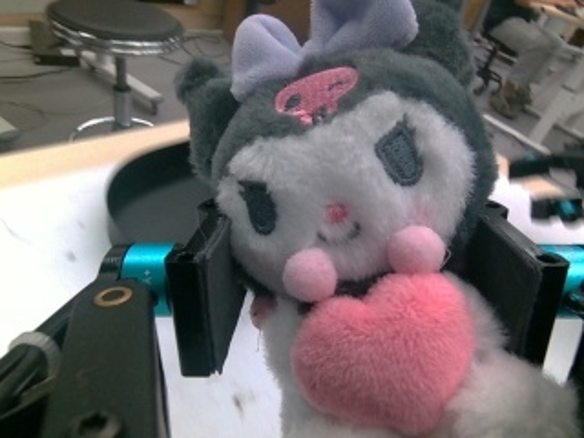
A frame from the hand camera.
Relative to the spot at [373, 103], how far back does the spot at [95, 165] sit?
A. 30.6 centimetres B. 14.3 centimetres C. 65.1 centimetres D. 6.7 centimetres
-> A
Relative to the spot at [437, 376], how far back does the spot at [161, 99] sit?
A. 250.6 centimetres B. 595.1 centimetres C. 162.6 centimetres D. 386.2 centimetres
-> C
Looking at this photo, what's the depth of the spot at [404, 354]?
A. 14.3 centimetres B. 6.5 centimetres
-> B
